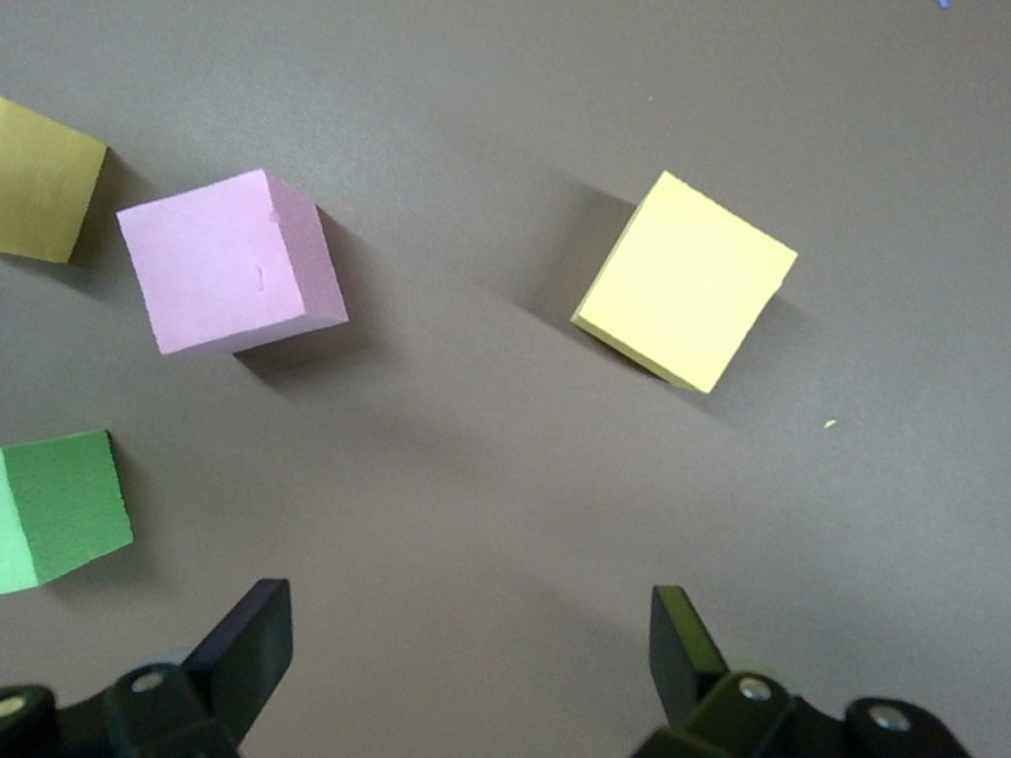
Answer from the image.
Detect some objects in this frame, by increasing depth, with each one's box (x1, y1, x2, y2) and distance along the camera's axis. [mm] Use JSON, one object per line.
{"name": "yellow cube", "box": [572, 172, 796, 393], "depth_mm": 231}
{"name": "pink cube", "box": [117, 171, 348, 354], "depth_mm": 240}
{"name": "green cube", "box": [0, 430, 133, 594], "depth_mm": 273}
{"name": "yellow cube", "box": [0, 98, 106, 262], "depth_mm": 274}

